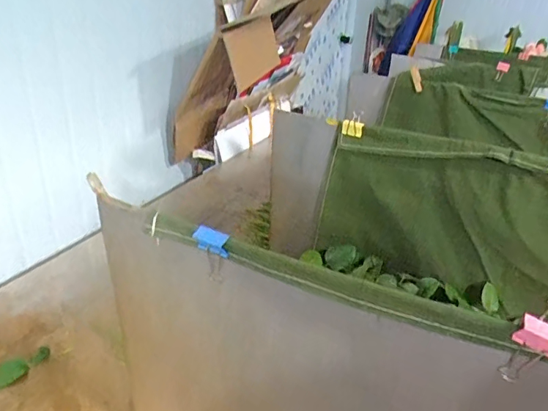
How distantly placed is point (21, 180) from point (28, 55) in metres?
0.306

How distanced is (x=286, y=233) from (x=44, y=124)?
70.2cm

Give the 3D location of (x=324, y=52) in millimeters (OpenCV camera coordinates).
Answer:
(260, -791, 2416)

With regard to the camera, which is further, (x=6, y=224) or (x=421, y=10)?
(x=421, y=10)

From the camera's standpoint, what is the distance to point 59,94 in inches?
46.15

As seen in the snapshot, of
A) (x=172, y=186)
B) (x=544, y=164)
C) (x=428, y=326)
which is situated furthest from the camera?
(x=172, y=186)

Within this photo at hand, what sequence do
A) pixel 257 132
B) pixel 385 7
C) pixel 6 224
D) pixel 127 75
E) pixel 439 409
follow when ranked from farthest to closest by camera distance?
1. pixel 385 7
2. pixel 257 132
3. pixel 127 75
4. pixel 6 224
5. pixel 439 409

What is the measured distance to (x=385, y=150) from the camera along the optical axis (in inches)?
28.98

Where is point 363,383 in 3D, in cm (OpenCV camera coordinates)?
(8.5, 16.9, 44.4)

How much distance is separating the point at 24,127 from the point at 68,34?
264 millimetres

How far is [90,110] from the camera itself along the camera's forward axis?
1.228 meters

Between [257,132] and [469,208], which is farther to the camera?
[257,132]

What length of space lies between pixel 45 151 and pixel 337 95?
1.943 m

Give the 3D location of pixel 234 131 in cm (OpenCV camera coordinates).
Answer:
(-13.9, -25.7, 162.9)

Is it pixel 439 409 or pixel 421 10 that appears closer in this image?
pixel 439 409

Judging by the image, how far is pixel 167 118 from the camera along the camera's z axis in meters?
1.460

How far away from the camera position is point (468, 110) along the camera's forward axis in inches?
40.25

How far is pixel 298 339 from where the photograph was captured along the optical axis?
1.476 ft

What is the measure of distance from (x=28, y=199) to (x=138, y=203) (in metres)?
0.360

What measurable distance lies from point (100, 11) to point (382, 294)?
1.172 m

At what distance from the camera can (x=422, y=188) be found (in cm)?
74.2

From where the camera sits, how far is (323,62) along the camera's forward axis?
246.0cm

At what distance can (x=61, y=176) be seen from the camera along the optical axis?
119.6 centimetres
